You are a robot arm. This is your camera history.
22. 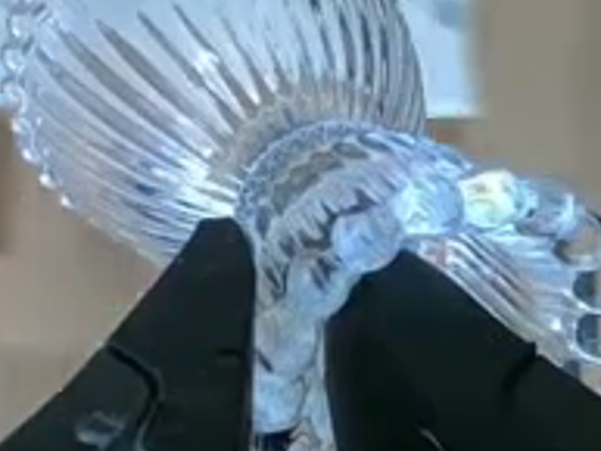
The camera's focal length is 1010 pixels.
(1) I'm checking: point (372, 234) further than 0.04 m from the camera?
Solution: yes
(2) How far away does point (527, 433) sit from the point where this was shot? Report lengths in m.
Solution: approximately 0.067 m
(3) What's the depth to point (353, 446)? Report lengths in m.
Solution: approximately 0.093 m
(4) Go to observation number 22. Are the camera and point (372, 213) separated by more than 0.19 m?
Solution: no
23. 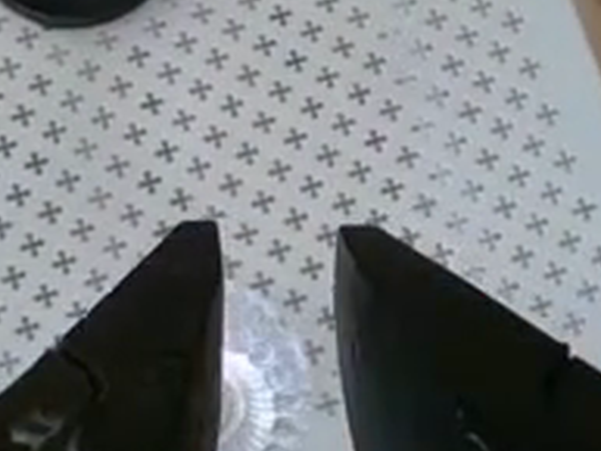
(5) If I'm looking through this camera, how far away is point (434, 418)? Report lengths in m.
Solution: approximately 0.078 m
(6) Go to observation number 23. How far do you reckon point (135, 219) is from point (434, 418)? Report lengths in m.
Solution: approximately 0.245 m
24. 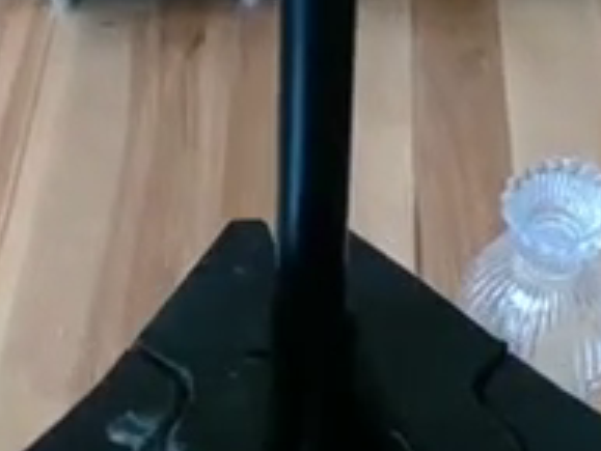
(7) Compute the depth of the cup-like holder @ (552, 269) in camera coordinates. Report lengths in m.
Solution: approximately 0.365 m
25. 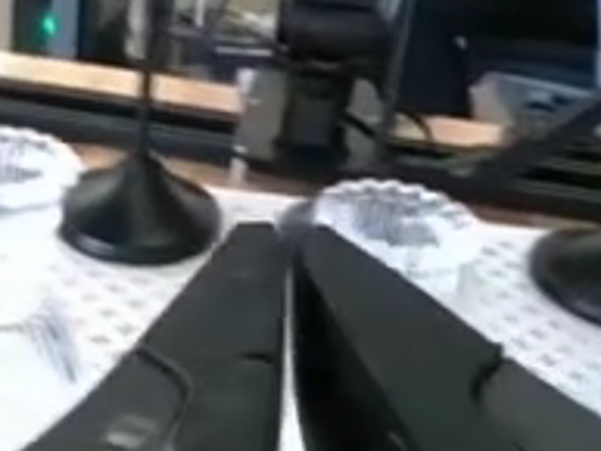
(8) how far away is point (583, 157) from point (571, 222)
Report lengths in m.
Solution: approximately 0.106 m
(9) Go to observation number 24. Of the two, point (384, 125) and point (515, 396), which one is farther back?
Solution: point (384, 125)
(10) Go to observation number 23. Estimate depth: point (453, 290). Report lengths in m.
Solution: approximately 0.091 m
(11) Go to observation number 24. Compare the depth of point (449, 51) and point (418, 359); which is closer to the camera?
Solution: point (418, 359)
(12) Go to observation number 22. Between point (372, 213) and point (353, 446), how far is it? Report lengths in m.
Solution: approximately 0.022 m
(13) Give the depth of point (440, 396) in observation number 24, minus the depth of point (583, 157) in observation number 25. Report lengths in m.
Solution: -0.841 m
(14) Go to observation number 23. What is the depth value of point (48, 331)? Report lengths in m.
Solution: approximately 0.307 m
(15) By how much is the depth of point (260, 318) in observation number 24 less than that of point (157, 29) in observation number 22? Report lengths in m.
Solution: 0.056 m
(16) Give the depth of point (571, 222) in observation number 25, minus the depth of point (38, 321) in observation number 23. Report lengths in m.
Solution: 0.522 m
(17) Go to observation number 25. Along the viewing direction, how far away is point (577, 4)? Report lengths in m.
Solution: approximately 2.197 m
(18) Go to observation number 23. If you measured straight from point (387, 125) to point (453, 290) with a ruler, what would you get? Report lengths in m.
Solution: approximately 0.241 m
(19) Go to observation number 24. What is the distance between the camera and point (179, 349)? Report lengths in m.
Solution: approximately 0.077 m
